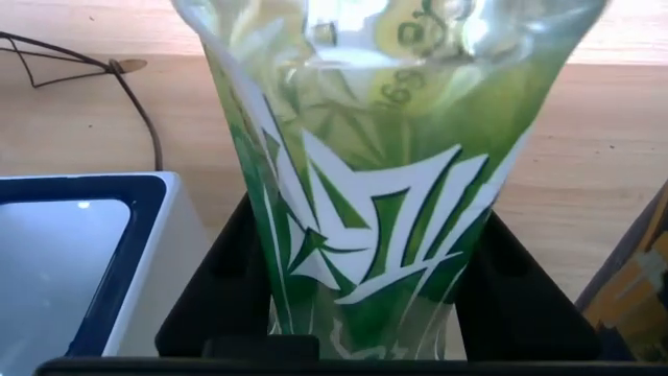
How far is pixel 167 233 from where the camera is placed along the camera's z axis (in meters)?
0.13

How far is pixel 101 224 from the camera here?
13.2 cm

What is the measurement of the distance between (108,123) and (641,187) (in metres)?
0.45

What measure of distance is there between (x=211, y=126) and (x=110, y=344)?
24.9 cm

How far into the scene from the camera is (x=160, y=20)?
433 mm

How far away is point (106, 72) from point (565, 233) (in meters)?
0.50

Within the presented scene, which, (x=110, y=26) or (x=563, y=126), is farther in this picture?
(x=110, y=26)

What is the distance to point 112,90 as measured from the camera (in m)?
0.38

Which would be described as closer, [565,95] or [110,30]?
[565,95]

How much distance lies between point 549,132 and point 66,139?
0.43 meters

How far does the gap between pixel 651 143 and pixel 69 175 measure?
0.40 meters

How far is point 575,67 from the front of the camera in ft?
1.22

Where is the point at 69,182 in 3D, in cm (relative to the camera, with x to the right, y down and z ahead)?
(-11.4, -0.2, 14.7)

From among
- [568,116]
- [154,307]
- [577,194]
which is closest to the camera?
[154,307]

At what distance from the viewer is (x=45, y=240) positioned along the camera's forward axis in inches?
5.08

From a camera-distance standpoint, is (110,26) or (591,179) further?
(110,26)

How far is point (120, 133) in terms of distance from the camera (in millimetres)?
317

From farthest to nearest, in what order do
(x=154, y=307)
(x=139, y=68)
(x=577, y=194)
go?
(x=139, y=68)
(x=577, y=194)
(x=154, y=307)

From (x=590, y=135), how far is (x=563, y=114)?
0.110ft

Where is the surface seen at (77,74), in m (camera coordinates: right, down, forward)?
(-0.312, -0.138, 0.415)

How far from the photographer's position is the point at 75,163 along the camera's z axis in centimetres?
28.6

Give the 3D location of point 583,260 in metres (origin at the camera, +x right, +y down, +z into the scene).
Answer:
(0.147, 0.043, 0.198)

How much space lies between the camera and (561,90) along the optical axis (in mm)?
338
